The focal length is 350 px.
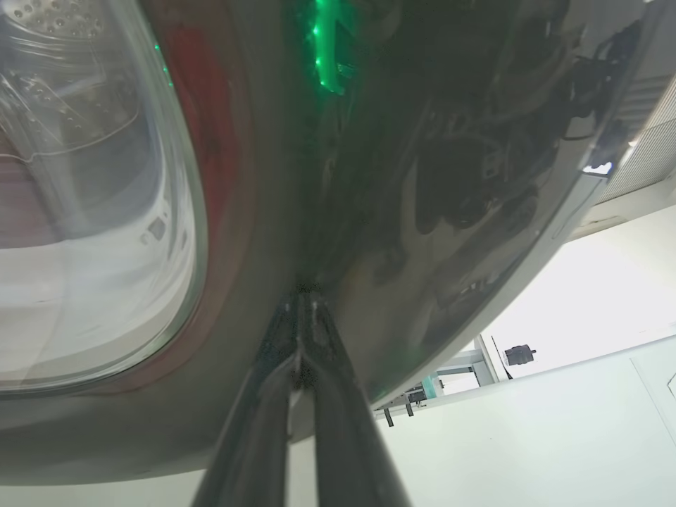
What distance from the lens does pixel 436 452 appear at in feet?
3.816

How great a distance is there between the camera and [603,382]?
1.189 m

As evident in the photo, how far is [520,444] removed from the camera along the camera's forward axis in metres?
1.139

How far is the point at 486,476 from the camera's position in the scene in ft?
3.638

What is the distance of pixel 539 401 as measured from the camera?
119.2 cm

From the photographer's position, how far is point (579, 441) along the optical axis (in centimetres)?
111.6

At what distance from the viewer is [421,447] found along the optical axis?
117.8cm
